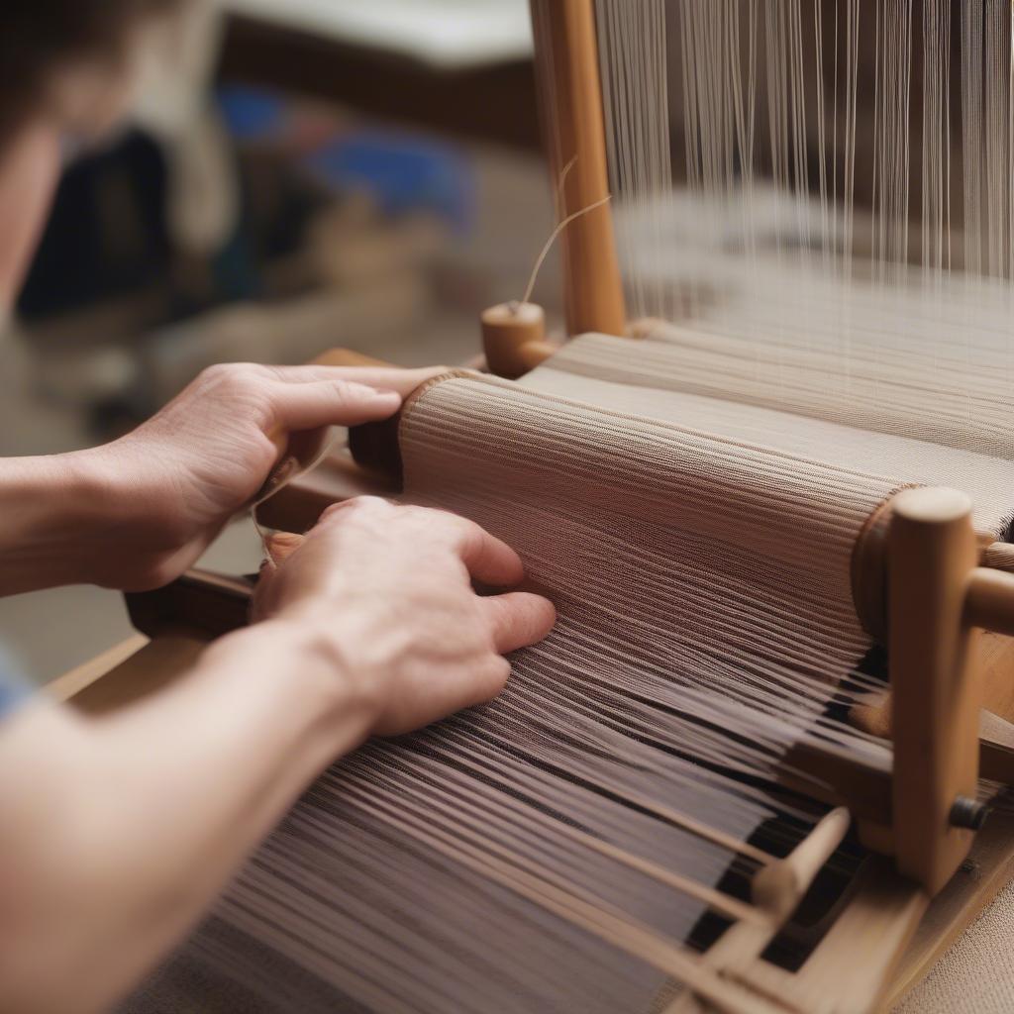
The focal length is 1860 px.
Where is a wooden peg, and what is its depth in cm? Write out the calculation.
Location: (931, 679)
Edges: (931, 488), (931, 892)
Span in the image = 892 - 488 = 404 px
True span: about 19.0 cm
Distance from the camera = focal length * true span / span in the image = 1860 * 19.0 / 404 = 87.5 cm
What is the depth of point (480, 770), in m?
0.952
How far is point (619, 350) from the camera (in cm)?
123.5
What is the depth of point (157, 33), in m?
0.742
